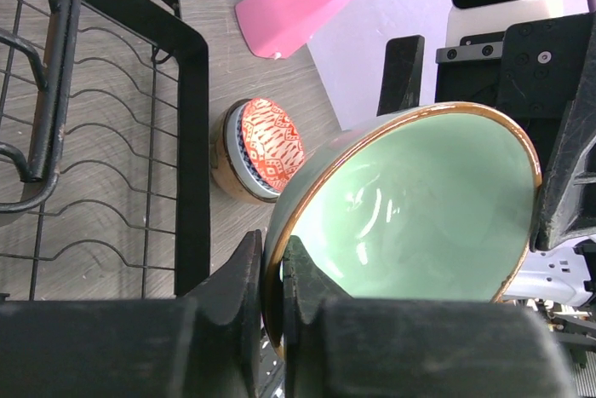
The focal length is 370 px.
If the gripper moved left, as seen from its wrist camera, would that carry it toward the green mug?
A. no B. yes

A. no

Dragging the green mug to the right in the image: toward the centre or away from the centre?
A. toward the centre B. away from the centre

B. away from the centre

